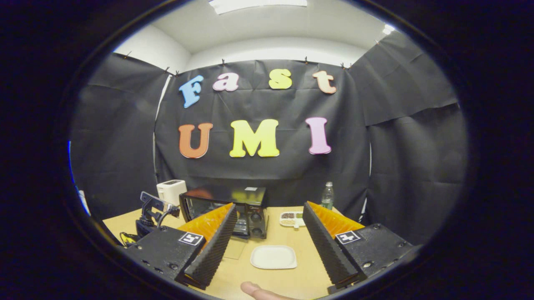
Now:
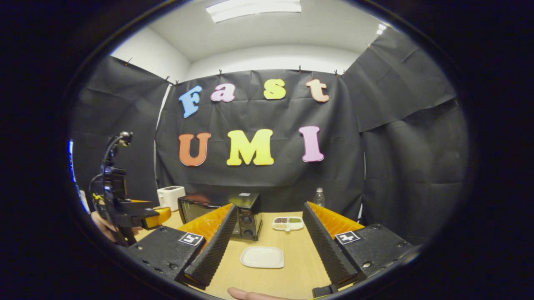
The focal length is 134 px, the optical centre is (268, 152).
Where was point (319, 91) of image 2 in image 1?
[326, 83]
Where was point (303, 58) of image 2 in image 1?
[309, 50]
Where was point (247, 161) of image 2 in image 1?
[251, 153]
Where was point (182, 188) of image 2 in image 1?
[182, 182]
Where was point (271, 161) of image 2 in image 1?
[276, 153]
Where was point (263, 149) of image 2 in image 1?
[268, 140]
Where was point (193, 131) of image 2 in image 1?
[194, 122]
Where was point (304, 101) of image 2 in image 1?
[311, 91]
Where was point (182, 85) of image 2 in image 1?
[183, 75]
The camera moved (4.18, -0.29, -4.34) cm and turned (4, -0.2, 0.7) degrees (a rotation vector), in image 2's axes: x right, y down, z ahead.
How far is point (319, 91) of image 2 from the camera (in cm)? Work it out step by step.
Same point in image 1: (326, 83)
Lens distortion: too large to triangulate
Depth by eye ≈ 107.0 cm
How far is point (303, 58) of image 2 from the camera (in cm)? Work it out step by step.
Same point in image 1: (309, 50)
Lens distortion: too large to triangulate
Depth by eye ≈ 128.1 cm
